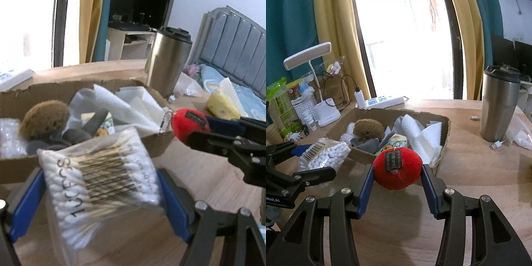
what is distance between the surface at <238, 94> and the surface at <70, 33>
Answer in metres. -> About 1.695 m.
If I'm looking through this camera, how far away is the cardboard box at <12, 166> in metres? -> About 0.136 m.
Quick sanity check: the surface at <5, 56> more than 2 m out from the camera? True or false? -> False.
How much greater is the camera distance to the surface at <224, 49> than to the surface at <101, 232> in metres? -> About 1.548 m.
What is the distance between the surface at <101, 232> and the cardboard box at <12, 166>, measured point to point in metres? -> About 0.122 m.
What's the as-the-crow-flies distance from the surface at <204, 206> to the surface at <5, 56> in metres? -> About 1.461 m.
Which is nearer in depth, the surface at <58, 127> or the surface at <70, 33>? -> The surface at <58, 127>.
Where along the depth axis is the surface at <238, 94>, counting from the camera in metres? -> About 1.518 m.
